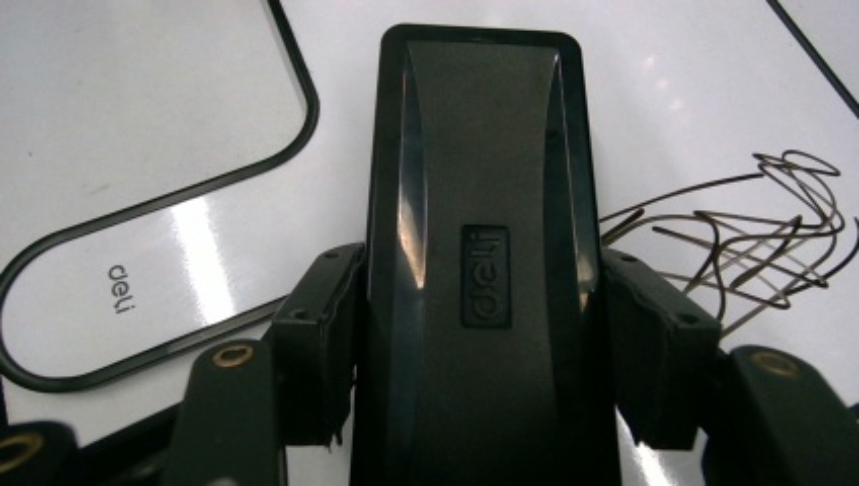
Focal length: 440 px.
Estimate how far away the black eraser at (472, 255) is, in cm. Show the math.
Real size ≈ 4.1 cm
Edges: (369, 255), (598, 255)
Size in the image = 598 - 369 = 229 px
Distance = focal length × real size / size in the image = 440 × 4.1 / 229 = 7.9 cm
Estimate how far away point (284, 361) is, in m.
0.062
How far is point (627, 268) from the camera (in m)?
0.079
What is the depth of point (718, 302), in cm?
12.0
